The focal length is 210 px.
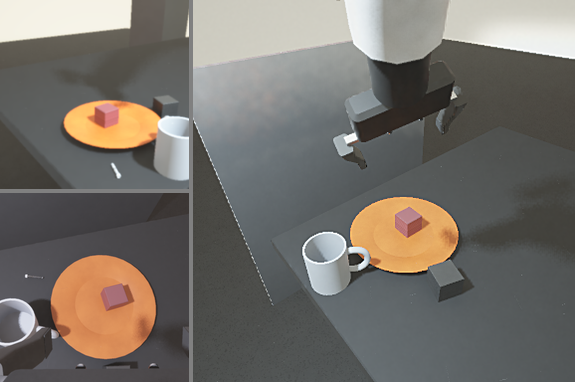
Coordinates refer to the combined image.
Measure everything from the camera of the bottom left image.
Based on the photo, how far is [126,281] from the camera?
1.463ft

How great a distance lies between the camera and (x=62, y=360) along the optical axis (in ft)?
1.257

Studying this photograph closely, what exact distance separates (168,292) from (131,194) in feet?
2.189

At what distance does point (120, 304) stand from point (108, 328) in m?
0.054

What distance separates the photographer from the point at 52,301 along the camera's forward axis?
399 millimetres

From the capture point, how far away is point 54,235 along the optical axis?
42.58 inches

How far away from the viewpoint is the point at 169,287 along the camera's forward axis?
0.467 metres

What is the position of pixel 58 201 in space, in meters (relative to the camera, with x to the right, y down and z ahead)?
(-0.139, -0.339, 0.870)

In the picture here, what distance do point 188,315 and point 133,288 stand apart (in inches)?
5.39

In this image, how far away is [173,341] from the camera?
1.396 feet

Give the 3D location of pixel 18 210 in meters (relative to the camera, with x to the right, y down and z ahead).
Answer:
(-0.284, -0.291, 0.848)

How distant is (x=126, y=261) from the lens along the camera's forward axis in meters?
0.471

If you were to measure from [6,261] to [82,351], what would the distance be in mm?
223

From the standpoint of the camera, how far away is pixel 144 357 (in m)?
0.406
